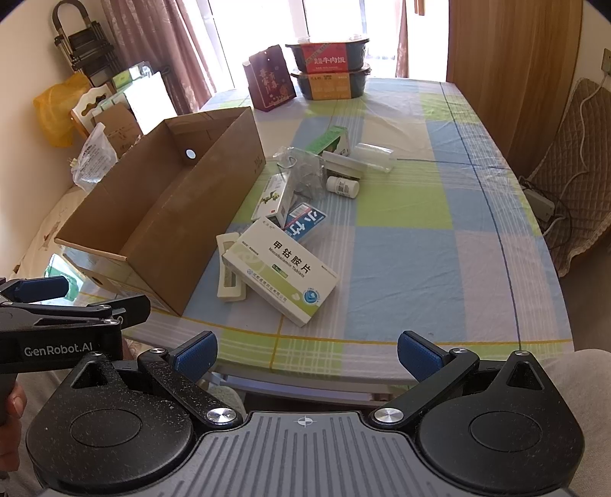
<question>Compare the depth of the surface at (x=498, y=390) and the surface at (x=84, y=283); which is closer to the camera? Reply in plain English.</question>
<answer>Pretty sure it's the surface at (x=498, y=390).</answer>
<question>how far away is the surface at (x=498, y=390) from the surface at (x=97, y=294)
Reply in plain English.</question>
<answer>Approximately 54.5 centimeters.</answer>
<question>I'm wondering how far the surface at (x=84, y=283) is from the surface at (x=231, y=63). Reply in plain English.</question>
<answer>They're about 192.5 centimeters apart.</answer>
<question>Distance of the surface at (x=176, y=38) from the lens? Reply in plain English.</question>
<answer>Close to 118.9 centimeters.</answer>
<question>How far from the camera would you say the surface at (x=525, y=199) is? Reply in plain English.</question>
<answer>Depth: 38.9 centimeters.</answer>
